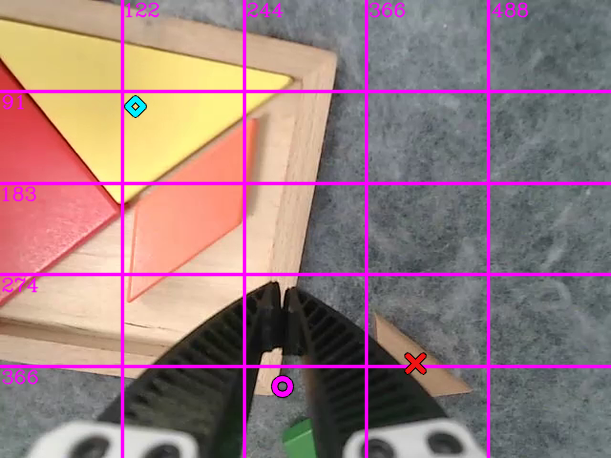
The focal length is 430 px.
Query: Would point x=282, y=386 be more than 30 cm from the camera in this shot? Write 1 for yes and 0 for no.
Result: 0
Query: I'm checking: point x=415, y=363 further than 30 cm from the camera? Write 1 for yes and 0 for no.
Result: 0
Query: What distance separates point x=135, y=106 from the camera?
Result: 14.5 cm.
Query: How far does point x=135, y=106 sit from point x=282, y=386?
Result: 11.6 cm.
